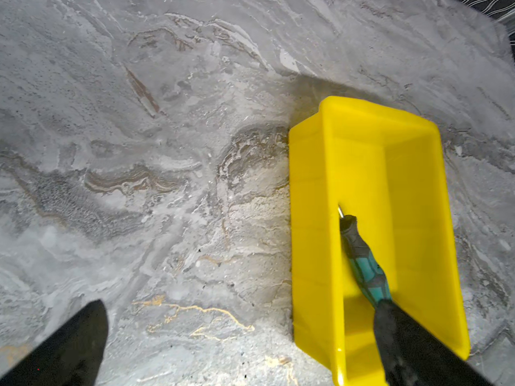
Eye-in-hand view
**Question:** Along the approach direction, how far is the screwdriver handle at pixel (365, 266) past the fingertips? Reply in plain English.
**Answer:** Along where the gripper points, the separation between its tips and the screwdriver handle at pixel (365, 266) is 16 centimeters.

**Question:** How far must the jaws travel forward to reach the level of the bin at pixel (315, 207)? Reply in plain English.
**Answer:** Depth-wise, along the approach, the bin at pixel (315, 207) lies in front of the fingers by 16 centimeters.

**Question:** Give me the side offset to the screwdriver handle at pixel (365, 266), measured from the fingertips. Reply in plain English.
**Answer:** I need to move sideways to line up with the screwdriver handle at pixel (365, 266), and the move is 14 centimeters to the right.

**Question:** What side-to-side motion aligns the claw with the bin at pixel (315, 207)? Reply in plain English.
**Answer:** Lining my fingers up with the bin at pixel (315, 207) takes a sideways move of 7 centimeters to the right.

